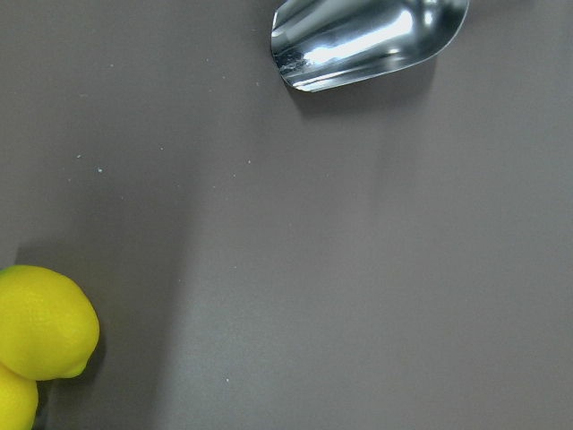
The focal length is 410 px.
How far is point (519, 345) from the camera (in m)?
0.355
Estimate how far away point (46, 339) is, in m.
0.276
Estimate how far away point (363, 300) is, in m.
0.345
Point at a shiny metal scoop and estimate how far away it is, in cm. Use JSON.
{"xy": [329, 44], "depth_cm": 31.4}
